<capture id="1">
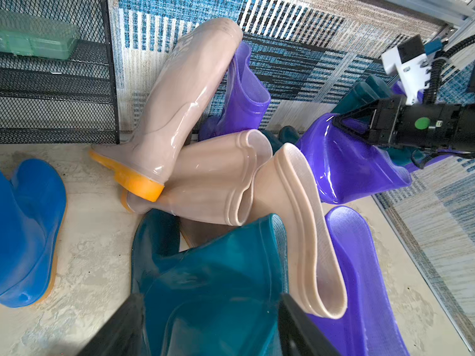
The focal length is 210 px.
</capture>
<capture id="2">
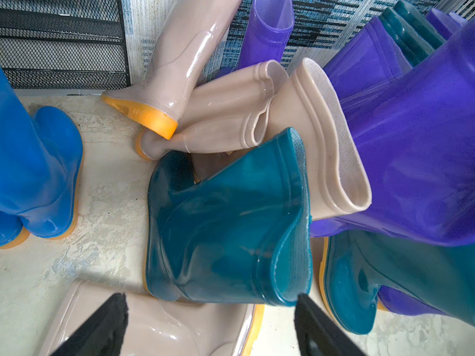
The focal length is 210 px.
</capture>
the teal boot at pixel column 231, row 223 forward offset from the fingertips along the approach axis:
4.7 in
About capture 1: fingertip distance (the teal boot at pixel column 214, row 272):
6.4 in
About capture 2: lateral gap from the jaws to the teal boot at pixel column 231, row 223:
Right 0.8 in
